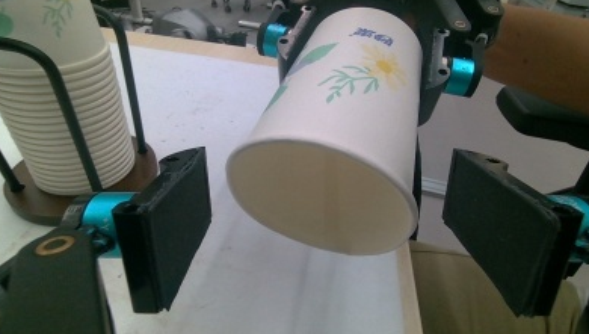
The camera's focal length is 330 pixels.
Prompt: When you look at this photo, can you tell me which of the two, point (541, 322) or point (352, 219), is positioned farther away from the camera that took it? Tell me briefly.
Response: Point (541, 322), by depth.

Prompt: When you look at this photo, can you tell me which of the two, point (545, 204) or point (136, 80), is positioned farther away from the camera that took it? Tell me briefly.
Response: Point (136, 80), by depth.

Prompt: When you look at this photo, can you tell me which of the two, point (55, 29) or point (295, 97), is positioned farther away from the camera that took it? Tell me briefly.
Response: Point (55, 29), by depth.

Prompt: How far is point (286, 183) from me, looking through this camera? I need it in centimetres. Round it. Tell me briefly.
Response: Close to 11 centimeters.

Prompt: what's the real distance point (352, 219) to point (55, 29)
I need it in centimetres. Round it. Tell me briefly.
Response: roughly 20 centimeters

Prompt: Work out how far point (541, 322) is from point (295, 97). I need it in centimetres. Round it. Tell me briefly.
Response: Straight line: 37 centimeters.

